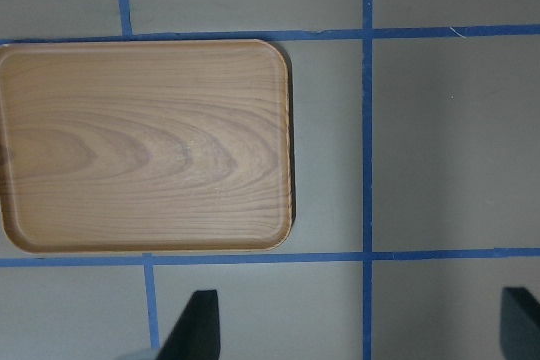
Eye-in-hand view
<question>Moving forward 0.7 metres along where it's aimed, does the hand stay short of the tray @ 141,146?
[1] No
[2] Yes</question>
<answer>[1]</answer>
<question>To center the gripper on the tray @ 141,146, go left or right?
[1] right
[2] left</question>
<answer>[2]</answer>
